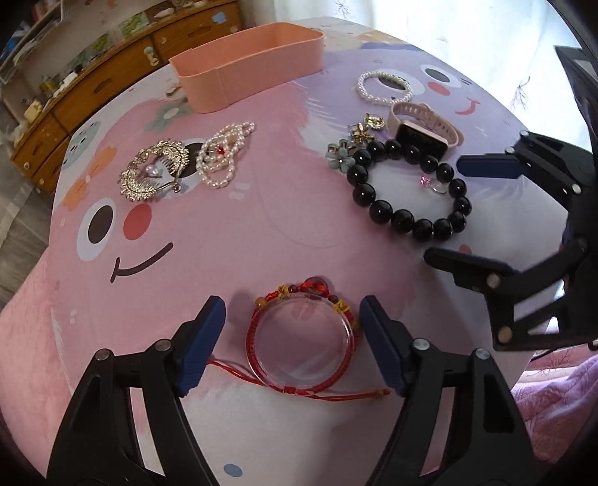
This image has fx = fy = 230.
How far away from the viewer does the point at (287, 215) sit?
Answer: 151 millimetres.
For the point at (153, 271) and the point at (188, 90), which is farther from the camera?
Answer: The point at (188, 90).
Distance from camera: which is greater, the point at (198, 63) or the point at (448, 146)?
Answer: The point at (198, 63).
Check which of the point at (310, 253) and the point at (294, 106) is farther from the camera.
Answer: The point at (294, 106).
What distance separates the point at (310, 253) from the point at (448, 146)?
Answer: 138 millimetres.
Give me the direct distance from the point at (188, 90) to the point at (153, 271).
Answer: 179 millimetres.
